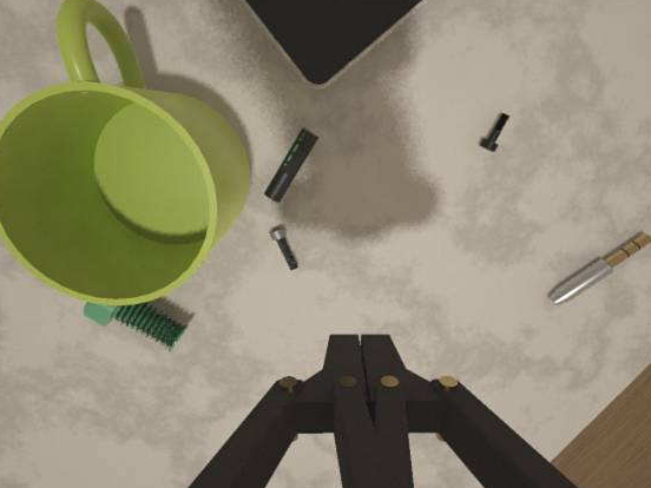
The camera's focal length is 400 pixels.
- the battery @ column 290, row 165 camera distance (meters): 0.225
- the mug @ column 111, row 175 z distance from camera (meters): 0.232
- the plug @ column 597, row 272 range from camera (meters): 0.248
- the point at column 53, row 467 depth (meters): 0.301
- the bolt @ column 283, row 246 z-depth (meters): 0.243
